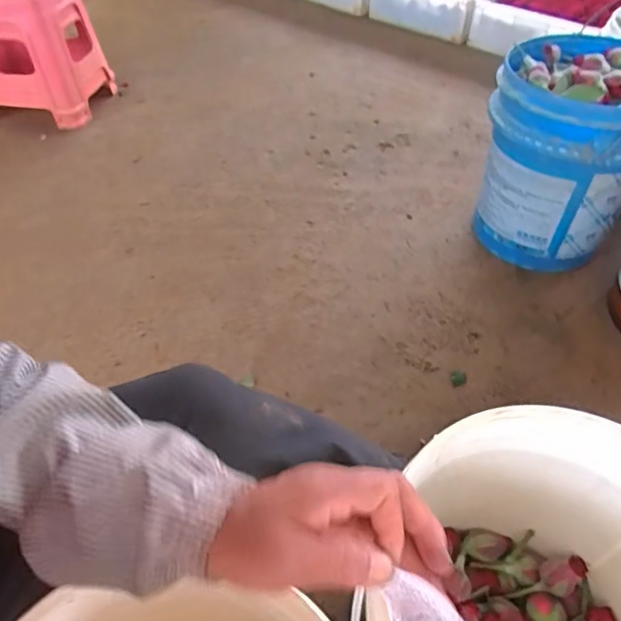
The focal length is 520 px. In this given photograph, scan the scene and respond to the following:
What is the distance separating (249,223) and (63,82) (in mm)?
671

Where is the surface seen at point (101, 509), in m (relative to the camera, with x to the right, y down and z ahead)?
(-0.124, 0.117, 0.315)

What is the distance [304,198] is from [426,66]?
2.451 ft

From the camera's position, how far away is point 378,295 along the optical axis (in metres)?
1.057

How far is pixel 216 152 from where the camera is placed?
4.532ft

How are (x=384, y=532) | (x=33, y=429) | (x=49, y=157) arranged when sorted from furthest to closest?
(x=49, y=157) → (x=33, y=429) → (x=384, y=532)

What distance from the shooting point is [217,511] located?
12.03 inches

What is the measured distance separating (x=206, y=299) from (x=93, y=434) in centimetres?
69.6

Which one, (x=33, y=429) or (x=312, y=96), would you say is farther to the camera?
(x=312, y=96)

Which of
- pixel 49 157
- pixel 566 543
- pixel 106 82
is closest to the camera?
pixel 566 543

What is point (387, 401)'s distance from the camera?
892 mm

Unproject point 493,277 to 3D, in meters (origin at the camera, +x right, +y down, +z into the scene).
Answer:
(0.378, -0.073, 1.108)

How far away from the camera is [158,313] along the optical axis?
1.012m

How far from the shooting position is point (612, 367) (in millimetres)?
950

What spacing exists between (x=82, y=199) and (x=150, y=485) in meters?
1.100

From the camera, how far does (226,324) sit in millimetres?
1009

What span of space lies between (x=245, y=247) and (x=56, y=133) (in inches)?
28.40

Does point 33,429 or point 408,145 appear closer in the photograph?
point 33,429

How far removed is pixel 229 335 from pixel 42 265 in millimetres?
496

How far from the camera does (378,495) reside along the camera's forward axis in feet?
0.995

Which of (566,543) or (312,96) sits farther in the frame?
(312,96)

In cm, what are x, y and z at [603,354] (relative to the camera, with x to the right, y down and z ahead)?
(52.2, 7.4, 97.4)

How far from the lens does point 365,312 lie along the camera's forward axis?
40.66 inches
